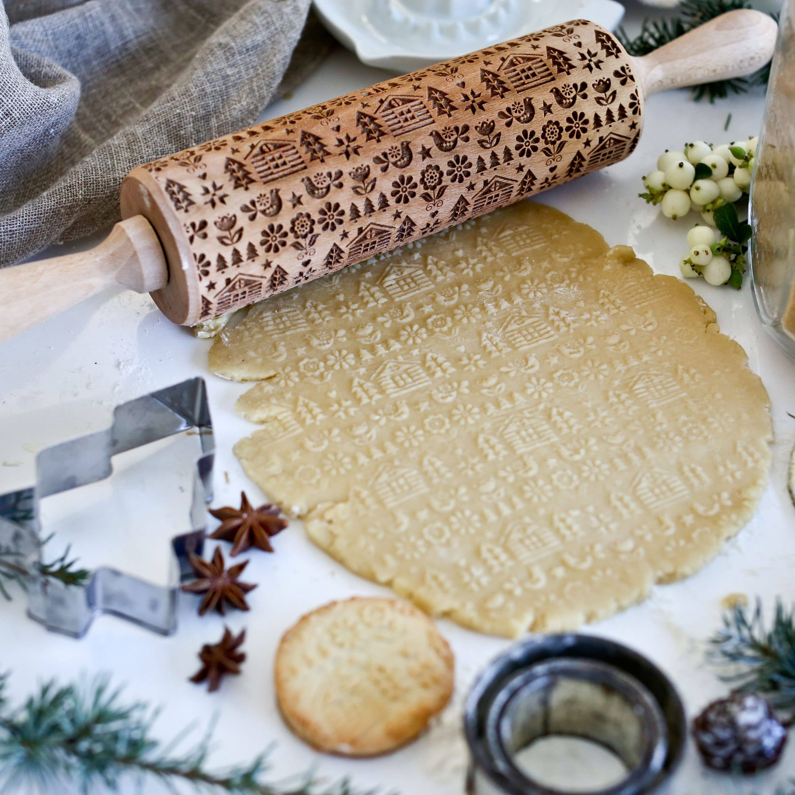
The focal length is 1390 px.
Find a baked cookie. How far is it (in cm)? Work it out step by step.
Location: (362, 675)
Endpoints: (276, 696), (452, 656)
Span in pixels = √((452 − 276)² + (696 − 656)²) = 180 px
Real span ≈ 6.2 cm
Distance from the camera = focal length × real span ÷ span in pixels = 1390 × 6.2 ÷ 180 = 47.9 cm
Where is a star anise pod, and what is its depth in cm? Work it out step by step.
Location: (248, 525)
Endpoints: (211, 533), (286, 523)
Span in pixels = √((286 − 211)² + (533 − 523)²) = 76 px
Real span ≈ 2.9 cm
Distance from the camera = focal length × real span ÷ span in pixels = 1390 × 2.9 ÷ 76 = 53.0 cm
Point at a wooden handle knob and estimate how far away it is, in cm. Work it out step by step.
Location: (710, 52)
Endpoints: (637, 78), (777, 29)
Span in pixels = √((777 − 637)² + (78 − 29)²) = 148 px
Real span ≈ 7.1 cm
Distance from the camera = focal length × real span ÷ span in pixels = 1390 × 7.1 ÷ 148 = 66.7 cm
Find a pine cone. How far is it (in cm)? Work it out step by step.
Location: (739, 734)
Endpoints: (693, 730), (786, 738)
Span in pixels = √((786 − 693)² + (738 − 730)²) = 93 px
Real span ≈ 3.0 cm
Distance from the camera = focal length × real span ÷ span in pixels = 1390 × 3.0 ÷ 93 = 44.8 cm
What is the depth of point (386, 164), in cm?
58.6
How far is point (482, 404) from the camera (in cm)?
56.5
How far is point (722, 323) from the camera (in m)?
0.609
